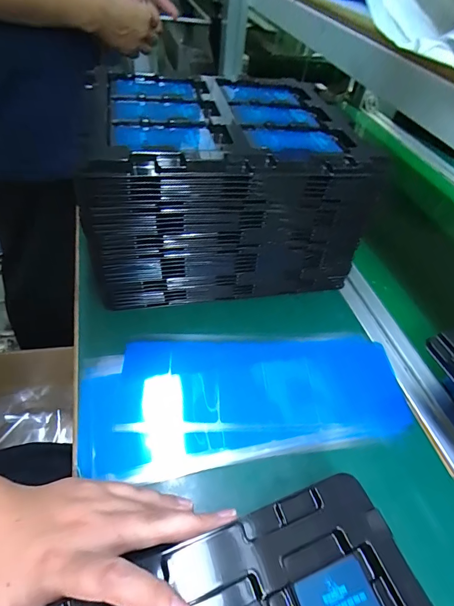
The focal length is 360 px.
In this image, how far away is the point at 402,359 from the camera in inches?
15.15

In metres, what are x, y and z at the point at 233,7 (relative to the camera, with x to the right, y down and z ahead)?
(0.013, -0.586, 0.719)

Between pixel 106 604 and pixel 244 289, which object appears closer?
pixel 106 604

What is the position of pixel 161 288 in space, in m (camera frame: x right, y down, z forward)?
(-0.068, -0.015, 0.376)

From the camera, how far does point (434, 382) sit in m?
0.365

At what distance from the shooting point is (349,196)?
34.5 cm

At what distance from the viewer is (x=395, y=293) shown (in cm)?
44.3

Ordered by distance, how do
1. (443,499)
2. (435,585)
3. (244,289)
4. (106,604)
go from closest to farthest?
(106,604)
(435,585)
(443,499)
(244,289)

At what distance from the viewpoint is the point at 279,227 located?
0.352 metres

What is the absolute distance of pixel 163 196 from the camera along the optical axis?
30.2 centimetres

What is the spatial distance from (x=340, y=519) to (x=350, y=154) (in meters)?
0.294

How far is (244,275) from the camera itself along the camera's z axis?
0.388m

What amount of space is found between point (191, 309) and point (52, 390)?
0.720 meters

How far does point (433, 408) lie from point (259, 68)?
34.77 inches

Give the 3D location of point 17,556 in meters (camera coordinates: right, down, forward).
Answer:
(-0.121, 0.146, 0.208)

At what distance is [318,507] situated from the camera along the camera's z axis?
230 mm

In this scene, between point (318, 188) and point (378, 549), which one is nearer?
point (378, 549)

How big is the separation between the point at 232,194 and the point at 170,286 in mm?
118

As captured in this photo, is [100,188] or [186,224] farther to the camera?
[186,224]

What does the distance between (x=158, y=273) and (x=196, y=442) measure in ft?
0.538

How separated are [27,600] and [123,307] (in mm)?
241

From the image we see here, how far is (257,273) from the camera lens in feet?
1.280

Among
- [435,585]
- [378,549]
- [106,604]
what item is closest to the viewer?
[106,604]
